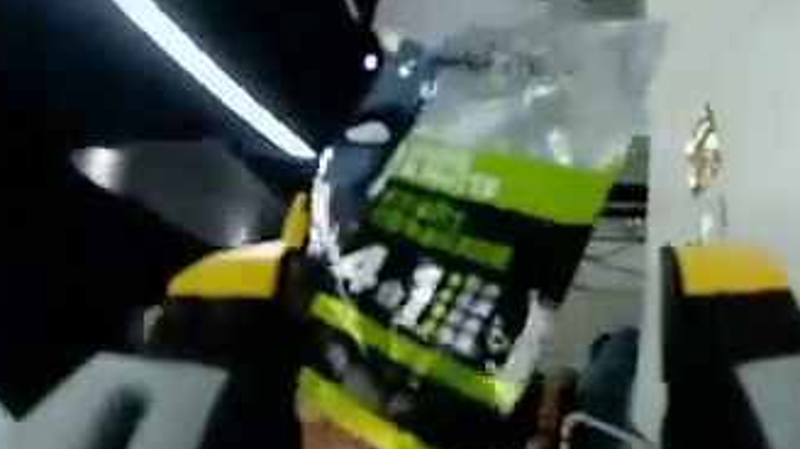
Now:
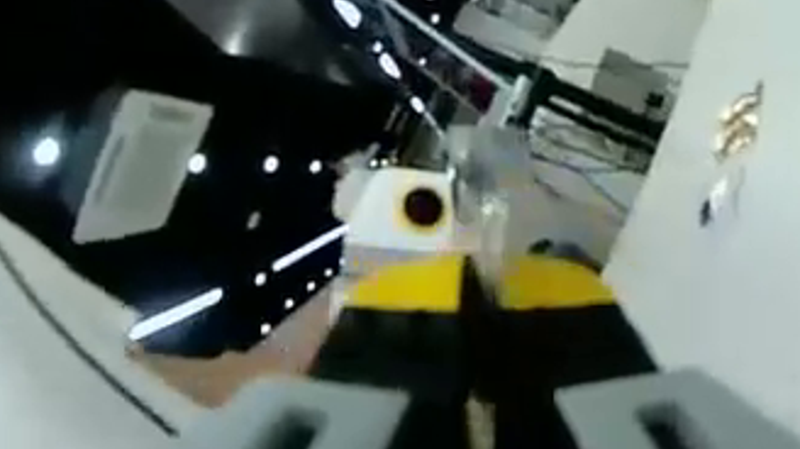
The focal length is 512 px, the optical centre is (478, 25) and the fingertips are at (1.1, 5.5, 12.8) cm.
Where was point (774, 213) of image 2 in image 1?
[761, 224]
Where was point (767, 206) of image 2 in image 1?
[752, 220]
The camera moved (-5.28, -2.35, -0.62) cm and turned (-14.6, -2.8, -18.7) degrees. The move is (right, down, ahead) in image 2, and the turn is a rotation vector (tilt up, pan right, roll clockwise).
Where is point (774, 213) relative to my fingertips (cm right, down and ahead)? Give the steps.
Same point in image 1: (761, 224)
Lens distortion: too large to triangulate
Estimated depth ≈ 28.6 cm
Right of the camera ≈ 19.9 cm
Down from the camera ≈ 12.7 cm
From the fingertips = (right, down, depth) − fingertips = (19.9, 12.7, 28.6) − (1.1, 5.5, 12.8) = (18.8, 7.2, 15.8) cm
Is that point where the fingertips would close? no
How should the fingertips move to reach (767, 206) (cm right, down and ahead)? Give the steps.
Same point in image 1: (752, 220)
Lens distortion: too large to triangulate
Estimated depth ≈ 30.0 cm
Right of the camera ≈ 20.1 cm
Down from the camera ≈ 12.6 cm
From the fingertips = (right, down, depth) − fingertips = (20.1, 12.6, 30.0) − (1.1, 5.5, 12.8) = (19.0, 7.1, 17.2) cm
Is that point where the fingertips would close? no
